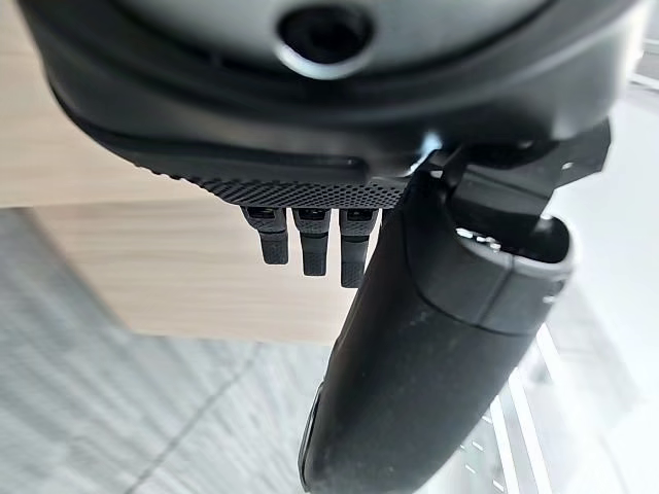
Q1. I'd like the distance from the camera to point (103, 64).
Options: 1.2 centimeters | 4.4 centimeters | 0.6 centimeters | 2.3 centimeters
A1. 4.4 centimeters

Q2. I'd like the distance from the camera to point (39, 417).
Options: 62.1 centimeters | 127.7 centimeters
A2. 62.1 centimeters

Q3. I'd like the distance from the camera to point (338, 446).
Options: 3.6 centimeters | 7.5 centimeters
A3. 7.5 centimeters

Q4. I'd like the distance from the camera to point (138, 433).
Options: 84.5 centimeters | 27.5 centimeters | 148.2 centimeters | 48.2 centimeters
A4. 84.5 centimeters

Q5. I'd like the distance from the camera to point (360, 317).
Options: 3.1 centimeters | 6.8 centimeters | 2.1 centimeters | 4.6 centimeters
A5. 6.8 centimeters

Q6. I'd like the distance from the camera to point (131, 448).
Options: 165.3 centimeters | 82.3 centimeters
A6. 82.3 centimeters

